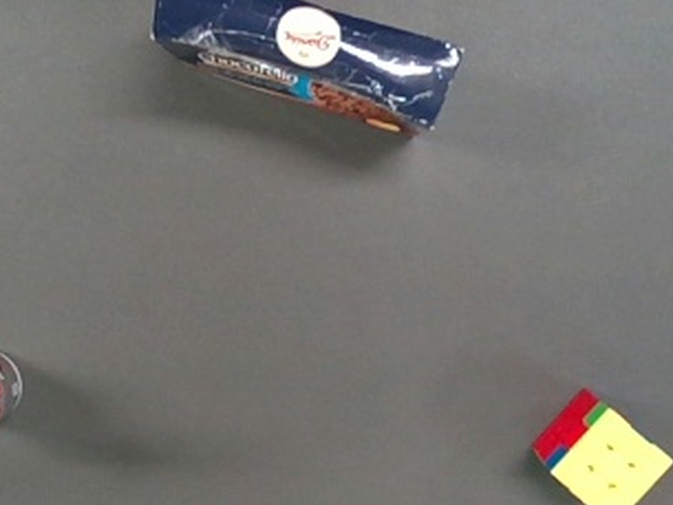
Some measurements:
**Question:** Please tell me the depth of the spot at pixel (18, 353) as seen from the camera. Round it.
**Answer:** Roughly 0.58 m from the viewpoint.

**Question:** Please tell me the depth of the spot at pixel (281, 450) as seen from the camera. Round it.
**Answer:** Roughly 0.58 m from the viewpoint.

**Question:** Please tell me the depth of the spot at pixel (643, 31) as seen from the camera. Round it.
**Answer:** Roughly 0.57 m from the viewpoint.

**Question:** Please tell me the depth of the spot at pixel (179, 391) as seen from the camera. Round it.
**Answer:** Roughly 0.58 m from the viewpoint.

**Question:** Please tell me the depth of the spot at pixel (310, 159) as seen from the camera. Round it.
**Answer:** Roughly 0.57 m from the viewpoint.

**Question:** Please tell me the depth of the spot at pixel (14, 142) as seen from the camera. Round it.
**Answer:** Roughly 0.56 m from the viewpoint.

